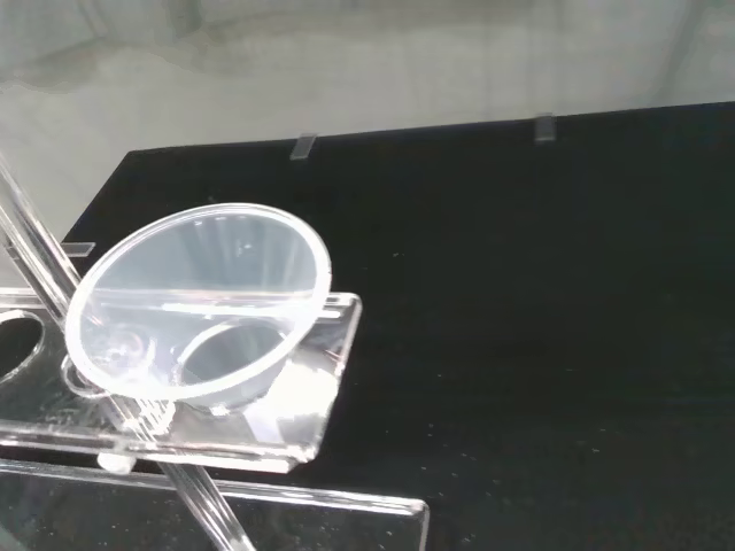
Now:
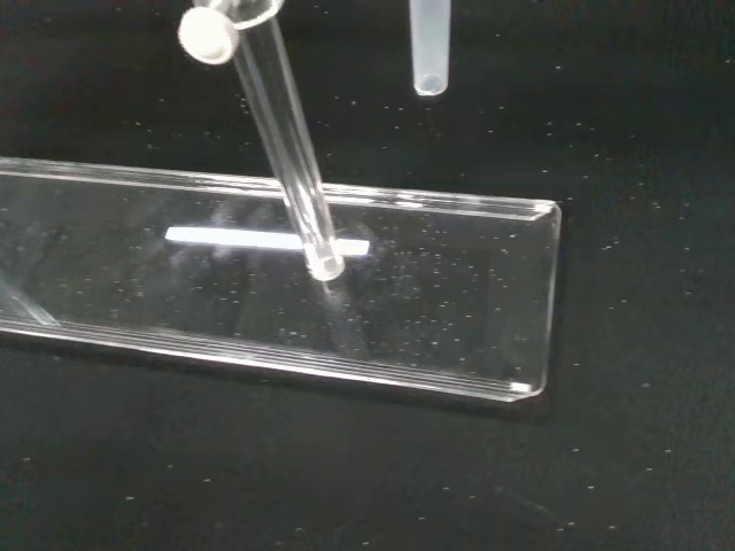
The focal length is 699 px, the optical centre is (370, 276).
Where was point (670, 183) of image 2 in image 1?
[516, 483]
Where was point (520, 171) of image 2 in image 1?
[404, 471]
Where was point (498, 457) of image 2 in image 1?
out of view
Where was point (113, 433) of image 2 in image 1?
out of view
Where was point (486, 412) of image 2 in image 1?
out of view
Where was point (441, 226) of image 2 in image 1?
[337, 523]
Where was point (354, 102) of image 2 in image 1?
hidden
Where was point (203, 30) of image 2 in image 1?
[112, 459]
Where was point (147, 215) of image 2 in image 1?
[116, 512]
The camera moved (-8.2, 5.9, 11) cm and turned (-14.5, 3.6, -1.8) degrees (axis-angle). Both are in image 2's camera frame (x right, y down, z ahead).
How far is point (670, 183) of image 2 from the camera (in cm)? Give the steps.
Same point in image 1: (516, 483)
Lens distortion: small
With the camera's turn undone = (516, 483) rotated by (14.5, -3.6, 1.8) degrees = (462, 303)
Shift in x = 462 - 670 = -208 px
Pixels from centre = 462 - 370 = 92 px
Depth = (focal length × move right - pixels from centre × move ahead) / shift = (699 × (-8.2) - 92 × 11) / (-208) = (-5731.8 - 1012) / (-208) = -6743.8 / (-208) = 32.4 cm
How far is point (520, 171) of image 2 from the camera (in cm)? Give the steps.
Same point in image 1: (404, 471)
Lens distortion: small
With the camera's turn undone = (404, 471) rotated by (14.5, -3.6, 1.8) degrees = (356, 289)
Shift in x = 356 - 520 = -164 px
Pixels from centre = 356 - 370 = -14 px
Depth = (focal length × move right - pixels from centre × move ahead) / shift = (699 × (-8.2) - (-14) × 11) / (-164) = (-5731.8 - (-154)) / (-164) = -5577.8 / (-164) = 34.0 cm
